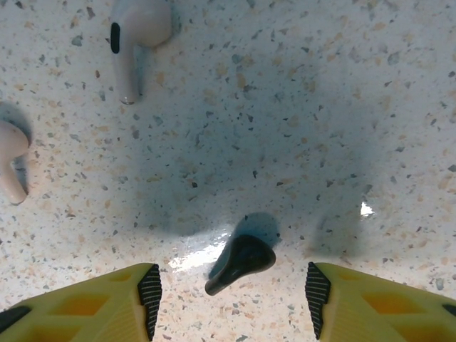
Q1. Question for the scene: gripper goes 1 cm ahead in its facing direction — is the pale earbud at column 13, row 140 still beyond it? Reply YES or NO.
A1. YES.

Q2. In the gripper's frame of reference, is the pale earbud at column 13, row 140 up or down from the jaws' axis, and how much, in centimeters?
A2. 4 cm up.

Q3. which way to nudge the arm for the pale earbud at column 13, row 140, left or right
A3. Left.

